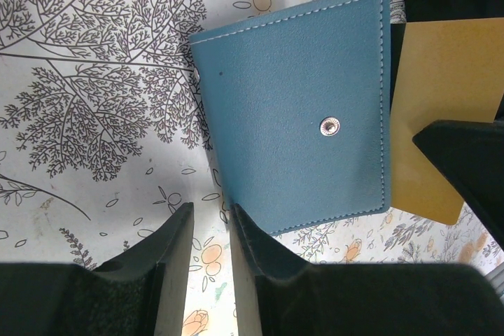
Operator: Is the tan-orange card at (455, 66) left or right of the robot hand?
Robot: Right.
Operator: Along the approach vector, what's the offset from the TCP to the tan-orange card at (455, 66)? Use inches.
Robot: 0.9 inches.
